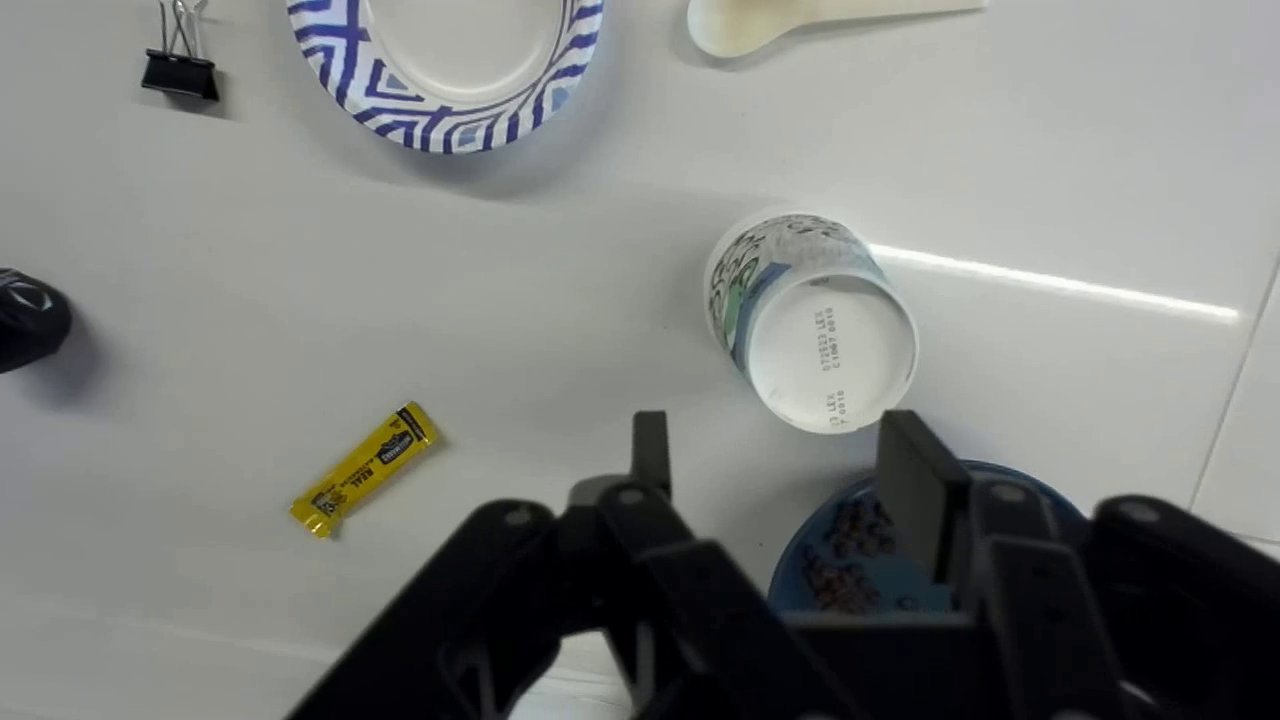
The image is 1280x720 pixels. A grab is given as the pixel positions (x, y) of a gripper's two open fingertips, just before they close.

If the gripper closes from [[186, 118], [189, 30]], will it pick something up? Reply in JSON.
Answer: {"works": true}

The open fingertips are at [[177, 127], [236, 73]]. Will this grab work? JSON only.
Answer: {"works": false, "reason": "slips"}

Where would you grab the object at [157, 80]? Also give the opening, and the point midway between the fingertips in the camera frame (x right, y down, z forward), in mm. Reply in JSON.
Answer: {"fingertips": [[187, 115], [189, 33]], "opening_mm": 41, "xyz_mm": [-242, -154, 390]}

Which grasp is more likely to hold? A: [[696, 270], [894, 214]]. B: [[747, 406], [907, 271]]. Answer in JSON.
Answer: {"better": "B", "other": "slips"}

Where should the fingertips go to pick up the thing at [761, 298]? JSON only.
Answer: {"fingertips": [[726, 382], [900, 261]]}

